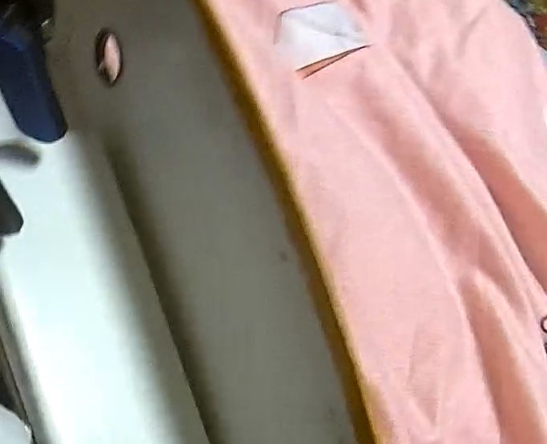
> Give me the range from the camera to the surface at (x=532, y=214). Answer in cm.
Its depth is about 39.1 centimeters.
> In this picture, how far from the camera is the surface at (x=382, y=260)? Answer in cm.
It's 30.2 centimeters away.
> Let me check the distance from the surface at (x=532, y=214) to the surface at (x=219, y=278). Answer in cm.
Around 29.1 centimeters, point to point.
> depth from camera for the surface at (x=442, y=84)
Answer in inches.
Close to 16.4 inches.
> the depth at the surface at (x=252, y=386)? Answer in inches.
Close to 6.9 inches.
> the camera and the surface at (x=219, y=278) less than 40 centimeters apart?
Yep.
